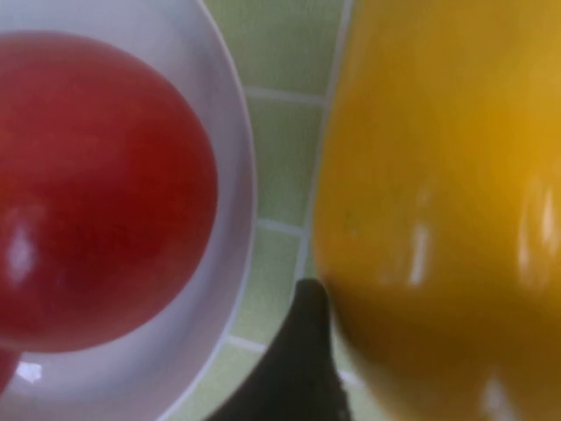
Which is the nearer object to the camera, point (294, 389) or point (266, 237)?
point (294, 389)

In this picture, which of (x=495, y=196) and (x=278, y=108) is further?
(x=278, y=108)

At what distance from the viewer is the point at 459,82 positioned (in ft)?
0.306

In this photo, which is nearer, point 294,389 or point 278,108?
point 294,389

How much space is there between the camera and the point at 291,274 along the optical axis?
0.577 feet

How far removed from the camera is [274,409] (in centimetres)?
6.7

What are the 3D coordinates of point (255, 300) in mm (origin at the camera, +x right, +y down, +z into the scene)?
(-8, 27, 183)

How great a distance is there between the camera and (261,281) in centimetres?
18.2

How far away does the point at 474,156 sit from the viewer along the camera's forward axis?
0.092 meters

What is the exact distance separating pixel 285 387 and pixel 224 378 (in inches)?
4.74

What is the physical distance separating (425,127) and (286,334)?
0.045 m

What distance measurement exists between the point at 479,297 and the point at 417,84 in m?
0.040

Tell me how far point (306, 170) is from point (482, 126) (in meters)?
0.082

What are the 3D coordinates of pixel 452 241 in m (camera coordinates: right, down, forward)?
(0.031, 0.003, 0.095)

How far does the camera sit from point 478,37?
9.2 centimetres

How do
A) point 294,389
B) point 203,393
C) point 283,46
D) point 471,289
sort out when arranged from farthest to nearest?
1. point 203,393
2. point 283,46
3. point 471,289
4. point 294,389

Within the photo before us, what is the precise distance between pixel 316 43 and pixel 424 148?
8.2 cm

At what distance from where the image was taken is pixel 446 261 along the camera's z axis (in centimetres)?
9.6

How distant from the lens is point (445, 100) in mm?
95

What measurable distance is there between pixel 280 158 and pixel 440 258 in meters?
0.087

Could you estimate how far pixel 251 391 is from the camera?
0.236 feet

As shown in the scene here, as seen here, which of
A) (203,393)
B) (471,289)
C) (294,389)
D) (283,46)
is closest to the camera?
(294,389)

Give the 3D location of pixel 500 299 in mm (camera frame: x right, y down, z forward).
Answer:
(39, 14, 94)
